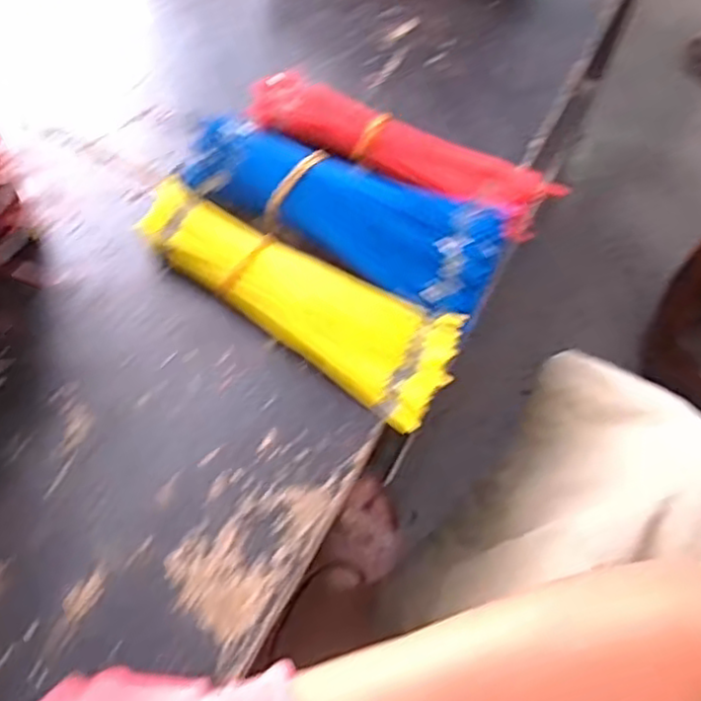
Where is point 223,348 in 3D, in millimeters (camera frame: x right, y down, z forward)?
(-87, -3, 470)

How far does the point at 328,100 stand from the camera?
22.46 inches

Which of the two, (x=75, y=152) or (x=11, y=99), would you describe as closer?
(x=75, y=152)

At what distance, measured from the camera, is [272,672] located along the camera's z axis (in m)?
0.314

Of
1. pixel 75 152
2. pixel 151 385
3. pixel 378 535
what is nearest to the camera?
pixel 151 385

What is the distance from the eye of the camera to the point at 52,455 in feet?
1.393

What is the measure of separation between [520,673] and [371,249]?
10.80 inches

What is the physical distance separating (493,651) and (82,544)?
22.7cm

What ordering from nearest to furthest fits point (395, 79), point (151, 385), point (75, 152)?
point (151, 385) < point (75, 152) < point (395, 79)

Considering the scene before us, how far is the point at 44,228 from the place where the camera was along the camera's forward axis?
507mm

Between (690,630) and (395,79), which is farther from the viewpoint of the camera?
(395,79)

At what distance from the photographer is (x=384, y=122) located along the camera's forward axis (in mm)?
554

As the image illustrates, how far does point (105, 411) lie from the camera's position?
444mm

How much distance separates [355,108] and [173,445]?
314 millimetres

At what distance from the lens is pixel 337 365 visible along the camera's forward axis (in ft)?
1.489

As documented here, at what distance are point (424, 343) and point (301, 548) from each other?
147mm

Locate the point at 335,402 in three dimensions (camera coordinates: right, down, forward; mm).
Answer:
(-12, 31, 451)

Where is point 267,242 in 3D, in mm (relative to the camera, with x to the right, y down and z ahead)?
(-60, -77, 488)

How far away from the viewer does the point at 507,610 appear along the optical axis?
32.6 cm

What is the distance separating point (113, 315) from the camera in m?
0.479

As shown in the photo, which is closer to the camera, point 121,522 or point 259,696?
point 259,696

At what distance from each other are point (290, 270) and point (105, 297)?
13.4 centimetres

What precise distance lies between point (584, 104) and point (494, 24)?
2.379ft
